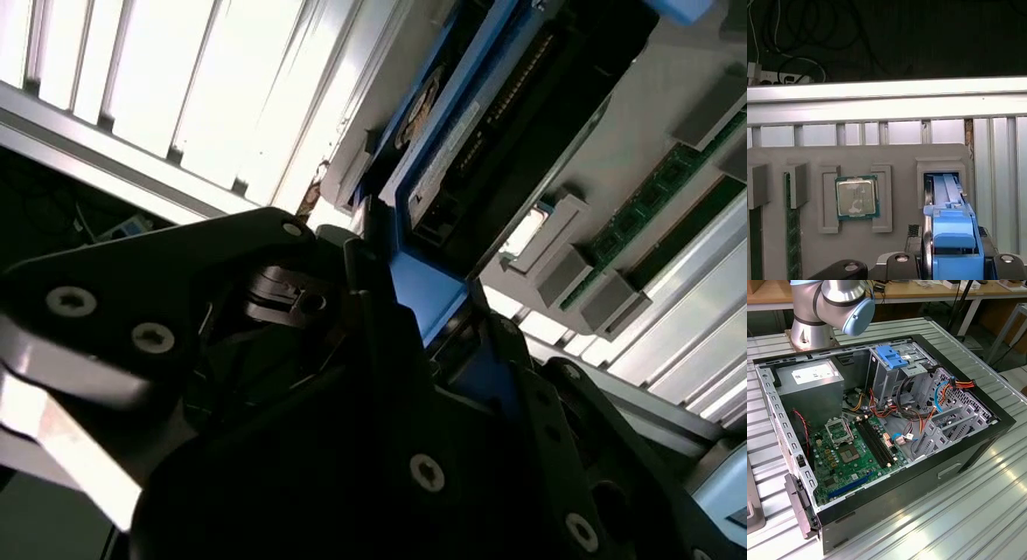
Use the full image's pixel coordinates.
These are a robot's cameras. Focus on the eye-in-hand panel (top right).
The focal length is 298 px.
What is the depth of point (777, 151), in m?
0.267
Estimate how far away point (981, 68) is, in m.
1.101
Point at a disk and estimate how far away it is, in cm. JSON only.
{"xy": [952, 227], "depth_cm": 12.3}
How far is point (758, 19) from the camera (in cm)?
110.0
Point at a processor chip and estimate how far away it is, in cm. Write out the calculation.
Pixel: (856, 196)
Endpoints: (835, 199), (877, 196)
Size in pixels = sqrt((877 - 835)^2 + (199 - 196)^2) = 42 px
True size: about 3.6 cm
Depth = focal length * true size / size in pixels = 298 * 3.6 / 42 = 25.5 cm
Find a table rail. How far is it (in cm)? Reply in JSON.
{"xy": [932, 100], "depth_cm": 27.7}
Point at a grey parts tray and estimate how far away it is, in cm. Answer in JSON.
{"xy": [893, 157], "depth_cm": 26.8}
